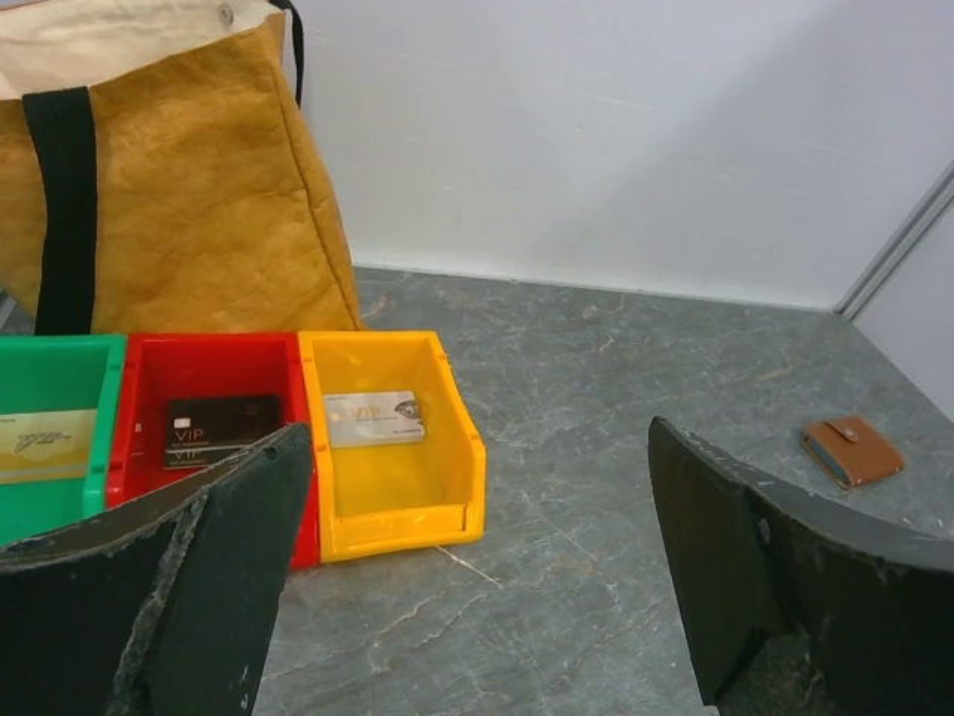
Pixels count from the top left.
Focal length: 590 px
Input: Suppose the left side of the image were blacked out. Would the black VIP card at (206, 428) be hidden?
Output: Yes.
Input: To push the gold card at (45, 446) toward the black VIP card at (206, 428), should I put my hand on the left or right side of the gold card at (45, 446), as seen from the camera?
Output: Left.
